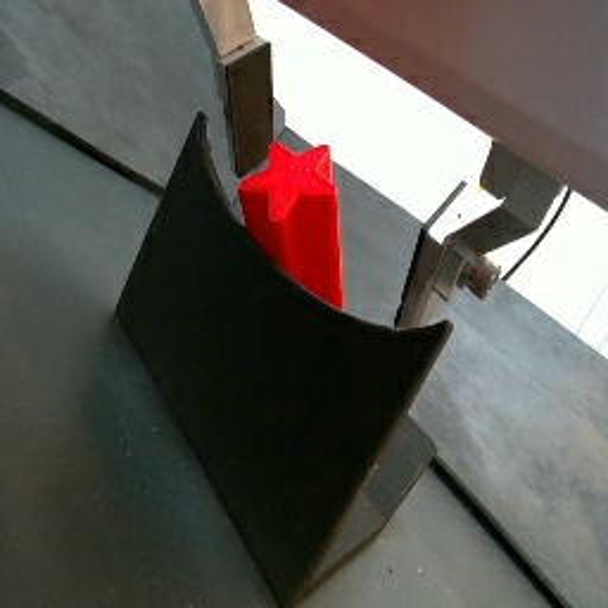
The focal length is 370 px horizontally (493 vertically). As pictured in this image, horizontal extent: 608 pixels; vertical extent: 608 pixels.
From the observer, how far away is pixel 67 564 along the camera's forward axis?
0.250 feet

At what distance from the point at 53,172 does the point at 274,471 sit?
0.226m

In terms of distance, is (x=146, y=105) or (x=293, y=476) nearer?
(x=293, y=476)

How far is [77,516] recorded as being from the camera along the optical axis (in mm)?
85

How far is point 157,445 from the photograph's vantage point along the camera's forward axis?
0.120 m

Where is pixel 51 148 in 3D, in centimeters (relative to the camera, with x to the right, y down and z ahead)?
(-18.3, -8.9, 27.4)

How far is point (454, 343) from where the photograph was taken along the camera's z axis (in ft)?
1.178

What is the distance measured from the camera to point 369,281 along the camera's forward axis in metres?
0.404

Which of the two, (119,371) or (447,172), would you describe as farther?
(447,172)

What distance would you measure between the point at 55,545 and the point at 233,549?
0.155 feet

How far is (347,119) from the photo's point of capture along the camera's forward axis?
63.3 cm

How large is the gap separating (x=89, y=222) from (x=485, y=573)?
0.278 meters

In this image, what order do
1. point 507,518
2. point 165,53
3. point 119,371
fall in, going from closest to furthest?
1. point 119,371
2. point 507,518
3. point 165,53

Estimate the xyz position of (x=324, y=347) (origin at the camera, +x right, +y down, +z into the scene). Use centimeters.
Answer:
(0.8, 0.9, 10.9)

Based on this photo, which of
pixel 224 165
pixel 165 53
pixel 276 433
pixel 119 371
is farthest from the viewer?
pixel 224 165

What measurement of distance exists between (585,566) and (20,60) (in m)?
0.494

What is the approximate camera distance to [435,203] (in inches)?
21.61

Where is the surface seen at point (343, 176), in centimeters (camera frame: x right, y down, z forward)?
(6.5, -13.6, 52.1)

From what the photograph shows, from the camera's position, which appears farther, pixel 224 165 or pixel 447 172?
pixel 447 172

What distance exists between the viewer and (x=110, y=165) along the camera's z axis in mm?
343

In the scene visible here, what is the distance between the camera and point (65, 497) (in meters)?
0.086

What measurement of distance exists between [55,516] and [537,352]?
395 millimetres

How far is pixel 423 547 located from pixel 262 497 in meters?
0.115
